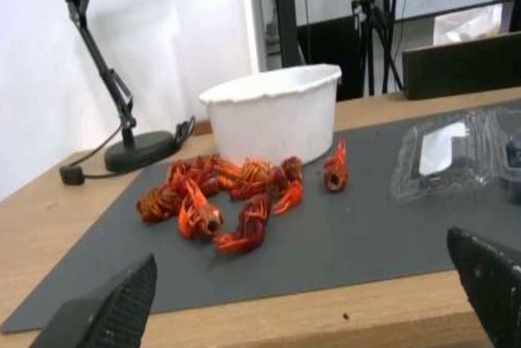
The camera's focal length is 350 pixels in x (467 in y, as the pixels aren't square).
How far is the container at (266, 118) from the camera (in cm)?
51.9
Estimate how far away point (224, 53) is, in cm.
77.7
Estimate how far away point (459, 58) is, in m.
0.70
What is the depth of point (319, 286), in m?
0.29
